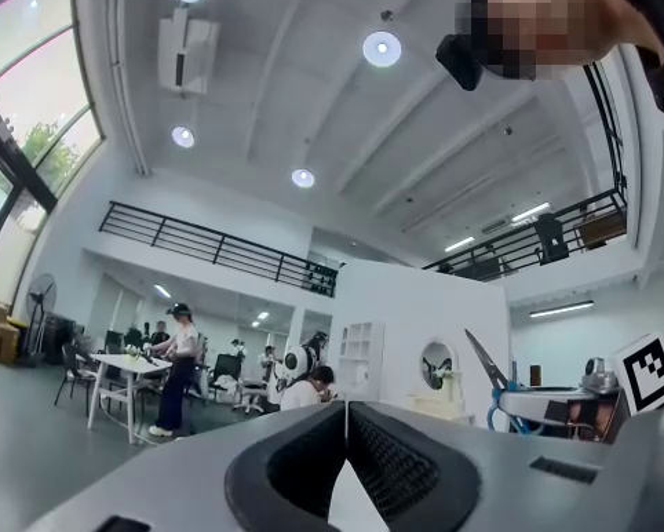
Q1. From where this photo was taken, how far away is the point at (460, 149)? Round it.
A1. 4.6 metres

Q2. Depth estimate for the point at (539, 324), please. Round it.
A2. 2.9 metres

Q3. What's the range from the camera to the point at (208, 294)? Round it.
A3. 5.0 metres

